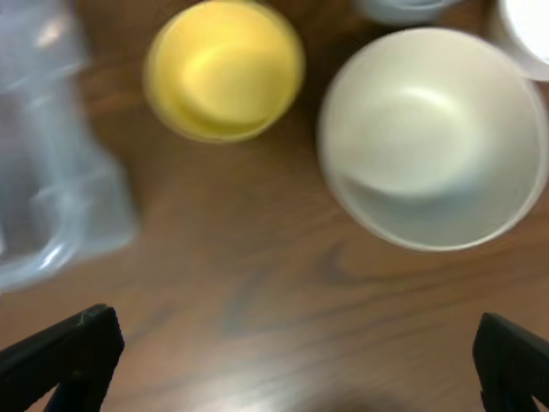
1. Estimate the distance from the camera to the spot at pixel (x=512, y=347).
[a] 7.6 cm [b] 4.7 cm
a
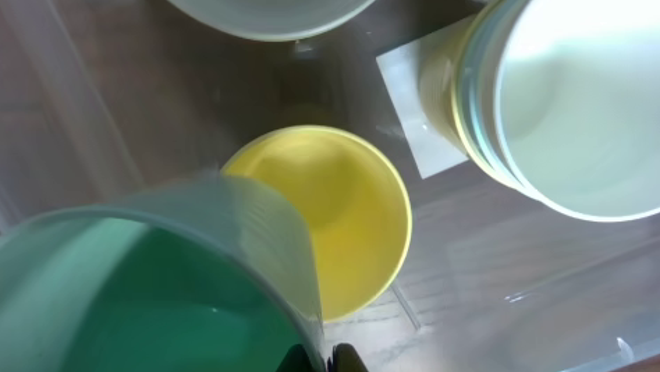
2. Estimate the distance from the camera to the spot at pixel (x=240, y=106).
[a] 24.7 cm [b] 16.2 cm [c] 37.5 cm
a
